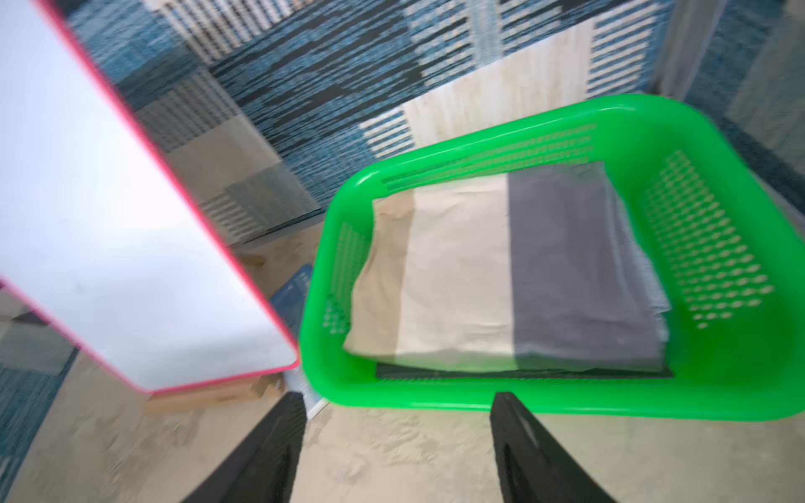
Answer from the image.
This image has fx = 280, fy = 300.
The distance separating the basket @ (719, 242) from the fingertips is 11.0 inches.
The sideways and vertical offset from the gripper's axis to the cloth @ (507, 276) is 4.2 inches to the right and 2.4 inches down.
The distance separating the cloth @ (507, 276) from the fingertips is 8.5 inches.
